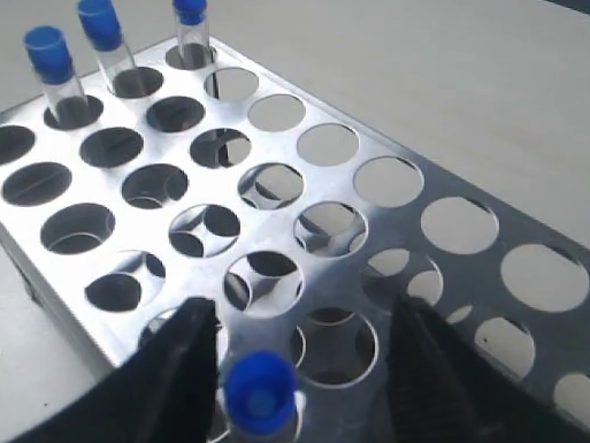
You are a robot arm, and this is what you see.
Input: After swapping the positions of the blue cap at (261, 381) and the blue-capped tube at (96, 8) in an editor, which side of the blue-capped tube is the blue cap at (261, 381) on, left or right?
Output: left
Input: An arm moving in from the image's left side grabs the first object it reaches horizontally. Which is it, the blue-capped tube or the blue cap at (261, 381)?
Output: the blue-capped tube
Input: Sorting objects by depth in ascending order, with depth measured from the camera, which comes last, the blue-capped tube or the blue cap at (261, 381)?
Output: the blue-capped tube
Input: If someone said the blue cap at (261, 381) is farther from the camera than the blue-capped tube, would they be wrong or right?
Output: wrong
